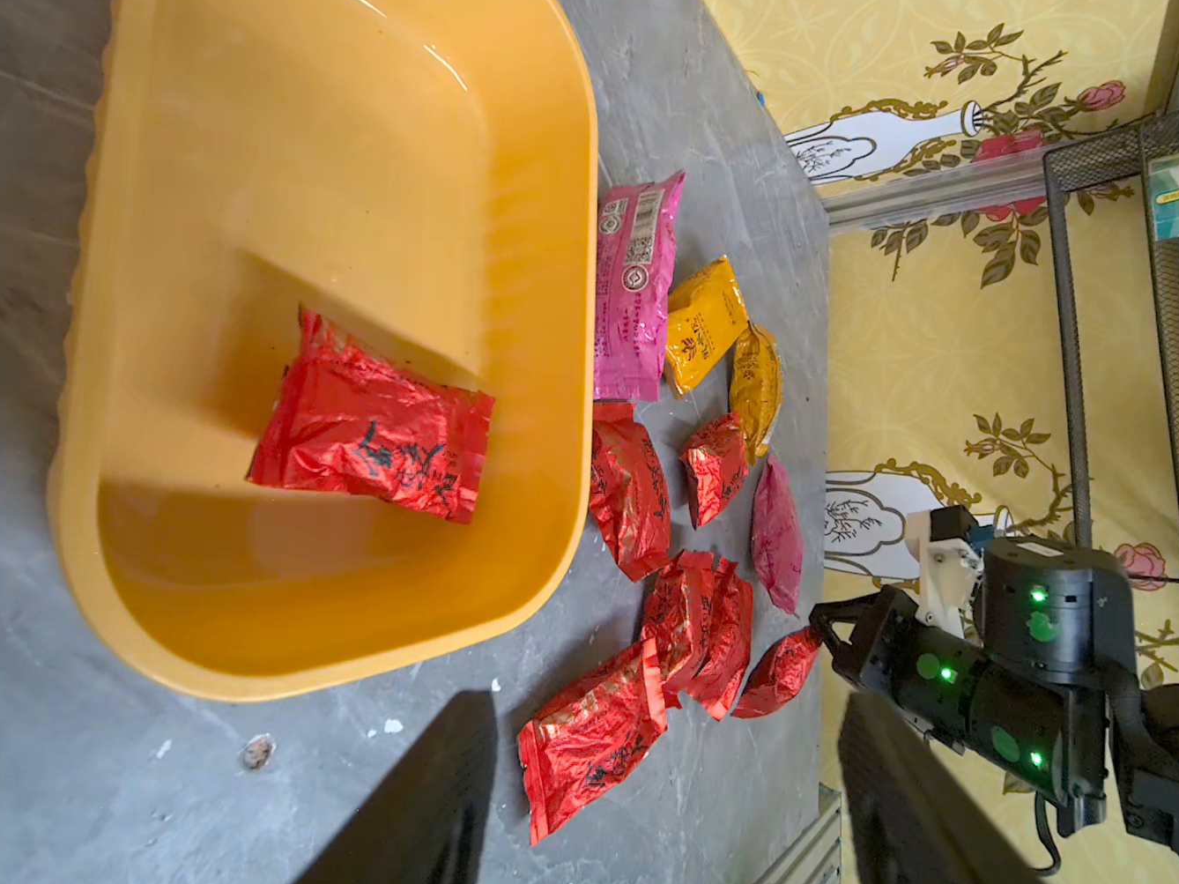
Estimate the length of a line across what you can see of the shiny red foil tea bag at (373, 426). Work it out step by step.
True span ≈ 8.2 cm
Edge pixels: (279, 395), (483, 462)
Span in pixels = √((483 − 279)² + (462 − 395)²) = 215 px
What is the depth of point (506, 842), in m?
0.29
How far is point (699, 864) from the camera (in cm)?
44.5
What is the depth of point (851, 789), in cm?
9.0
